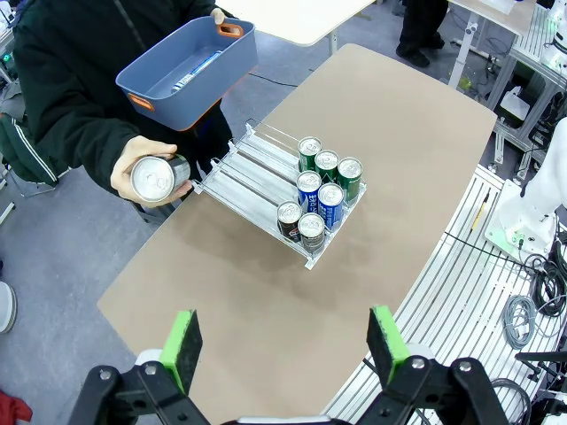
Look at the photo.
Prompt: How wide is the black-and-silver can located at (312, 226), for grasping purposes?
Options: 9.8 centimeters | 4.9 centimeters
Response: 4.9 centimeters

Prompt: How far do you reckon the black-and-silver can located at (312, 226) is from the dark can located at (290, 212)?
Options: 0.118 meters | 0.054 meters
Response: 0.054 meters

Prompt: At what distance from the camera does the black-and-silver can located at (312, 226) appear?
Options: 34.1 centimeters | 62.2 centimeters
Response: 62.2 centimeters

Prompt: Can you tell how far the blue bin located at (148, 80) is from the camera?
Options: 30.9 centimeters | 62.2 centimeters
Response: 62.2 centimeters

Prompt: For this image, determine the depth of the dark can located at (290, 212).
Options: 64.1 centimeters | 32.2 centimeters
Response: 64.1 centimeters

